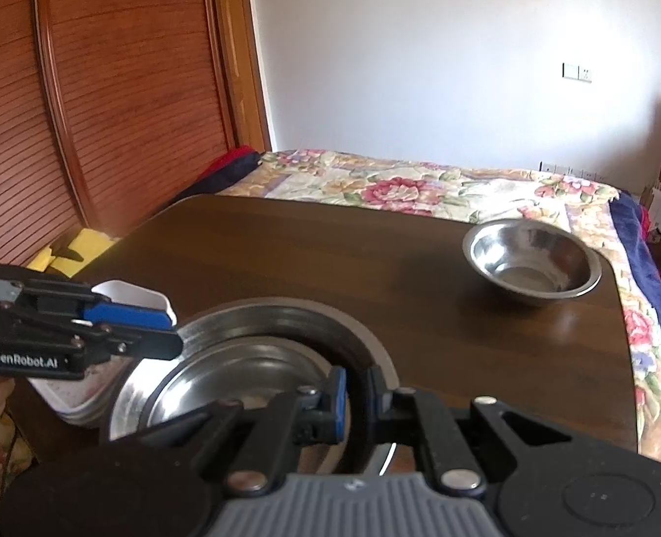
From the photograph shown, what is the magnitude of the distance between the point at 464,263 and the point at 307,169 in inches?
44.20

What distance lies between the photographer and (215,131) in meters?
1.313

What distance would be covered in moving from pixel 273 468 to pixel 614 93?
2.175m

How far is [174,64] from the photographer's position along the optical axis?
3.420 feet

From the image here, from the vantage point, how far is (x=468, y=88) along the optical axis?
1725 mm

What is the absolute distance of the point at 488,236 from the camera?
0.334 m

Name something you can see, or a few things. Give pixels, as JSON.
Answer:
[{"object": "white dish", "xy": [134, 296]}]

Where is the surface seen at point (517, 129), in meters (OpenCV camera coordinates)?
(1.013, -0.791, 1.719)

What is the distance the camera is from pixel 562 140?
1614 millimetres

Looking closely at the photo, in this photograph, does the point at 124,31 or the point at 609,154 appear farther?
the point at 609,154

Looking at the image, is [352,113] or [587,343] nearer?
[587,343]

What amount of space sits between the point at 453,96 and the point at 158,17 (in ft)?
5.067

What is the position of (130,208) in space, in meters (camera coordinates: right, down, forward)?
(-0.645, -0.198, 1.033)

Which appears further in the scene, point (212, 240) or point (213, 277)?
point (212, 240)

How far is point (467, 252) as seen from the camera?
1.008 ft

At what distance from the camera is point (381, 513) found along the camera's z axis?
4.9 cm

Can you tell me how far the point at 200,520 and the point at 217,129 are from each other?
1.473m

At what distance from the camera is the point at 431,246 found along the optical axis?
0.386 m
